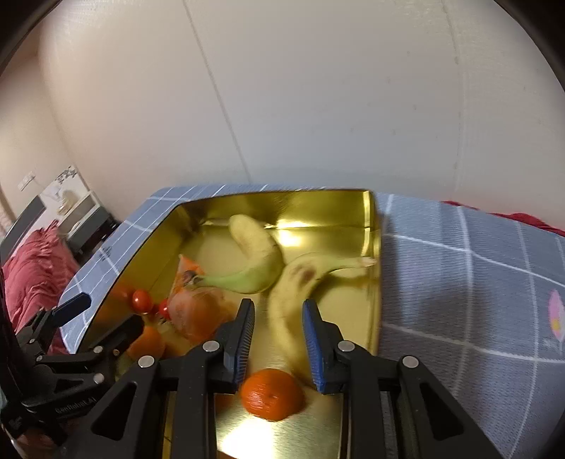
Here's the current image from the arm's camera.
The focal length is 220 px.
The distance between the camera and the green-tipped banana @ x=254, y=254 comes out to 19.1 centimeters.
The grey-blue checked cloth @ x=459, y=282 and the green-tipped banana @ x=254, y=254 are 19.9 centimeters apart.
The real-world distance between the spot at pixel x=432, y=342 and the spot at pixel x=358, y=119 is approximately 28.3 centimeters.
